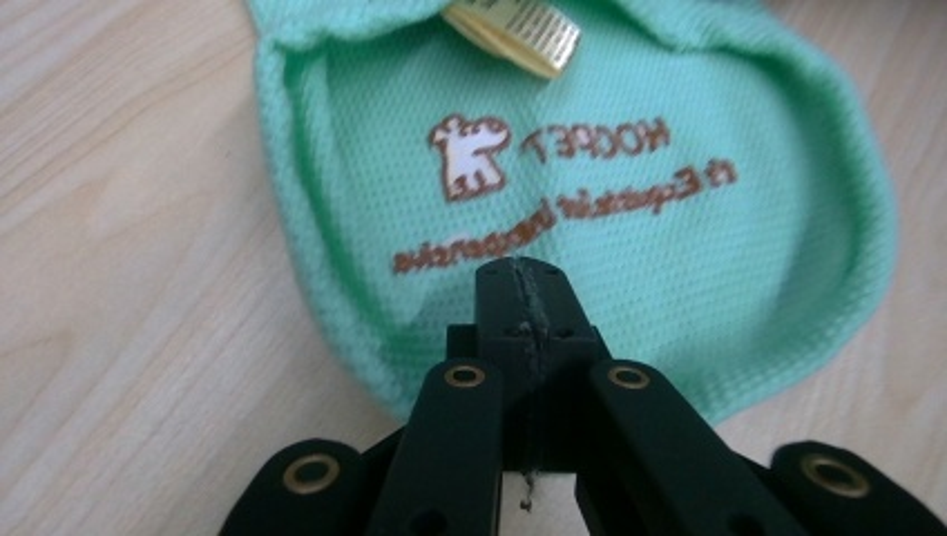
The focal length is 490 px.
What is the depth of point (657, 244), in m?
0.125
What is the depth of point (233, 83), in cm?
12.6
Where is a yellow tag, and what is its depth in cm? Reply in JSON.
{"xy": [517, 27], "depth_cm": 12.1}
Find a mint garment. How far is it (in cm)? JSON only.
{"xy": [673, 173], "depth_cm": 13.2}
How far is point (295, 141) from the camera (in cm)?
12.0
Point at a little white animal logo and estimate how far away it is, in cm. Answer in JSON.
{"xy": [467, 141], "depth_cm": 12.8}
